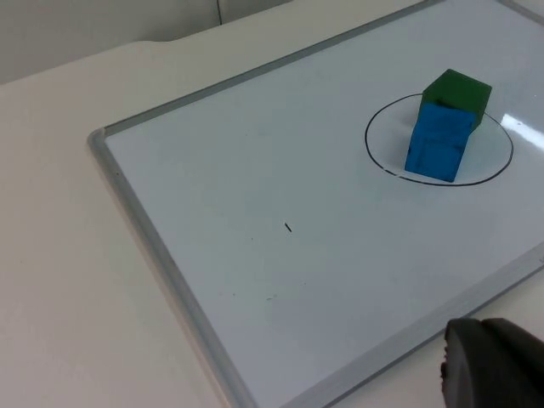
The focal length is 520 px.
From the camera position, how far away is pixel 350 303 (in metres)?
0.430

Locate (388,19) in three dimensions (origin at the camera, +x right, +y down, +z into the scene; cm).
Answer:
(15.2, -26.1, 70.9)

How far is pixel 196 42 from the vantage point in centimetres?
70.6

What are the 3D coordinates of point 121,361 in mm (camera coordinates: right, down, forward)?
(-120, 116, 409)

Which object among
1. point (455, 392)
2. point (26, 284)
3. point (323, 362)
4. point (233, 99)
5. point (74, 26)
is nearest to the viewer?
point (455, 392)

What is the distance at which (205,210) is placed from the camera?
1.659 feet

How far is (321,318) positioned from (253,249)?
0.092 metres

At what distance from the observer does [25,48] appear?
65.9 centimetres

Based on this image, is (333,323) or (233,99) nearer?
(333,323)

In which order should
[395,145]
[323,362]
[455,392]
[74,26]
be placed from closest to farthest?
[455,392], [323,362], [395,145], [74,26]

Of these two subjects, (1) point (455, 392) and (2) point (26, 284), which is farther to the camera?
(2) point (26, 284)

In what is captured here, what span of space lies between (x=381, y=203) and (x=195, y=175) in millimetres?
190

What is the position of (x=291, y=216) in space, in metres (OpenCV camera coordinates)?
(0.016, 0.003, 0.494)

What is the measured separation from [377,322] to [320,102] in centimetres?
28.6

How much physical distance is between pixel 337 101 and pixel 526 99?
0.208 meters

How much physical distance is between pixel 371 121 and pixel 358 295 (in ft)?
0.732

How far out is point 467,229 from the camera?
0.473 meters

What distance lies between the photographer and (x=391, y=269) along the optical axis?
449 mm

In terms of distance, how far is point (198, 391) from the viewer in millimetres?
390

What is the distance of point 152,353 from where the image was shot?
0.412 metres

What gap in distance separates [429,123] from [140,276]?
29.9 centimetres

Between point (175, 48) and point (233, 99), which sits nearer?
point (233, 99)

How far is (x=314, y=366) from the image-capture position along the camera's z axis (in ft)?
1.303
